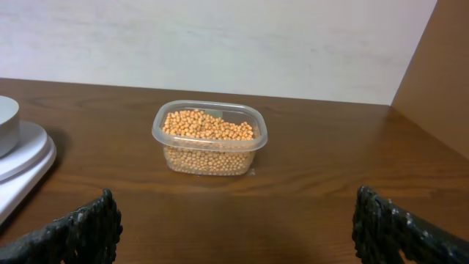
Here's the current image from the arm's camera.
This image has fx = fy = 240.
hmm, the scale at pixel x=26, y=162... left of my hand or right?
Answer:
My answer: left.
Estimate how far from the lens the scale at pixel x=26, y=162 is. Use metres.
Answer:
Roughly 0.286 meters.
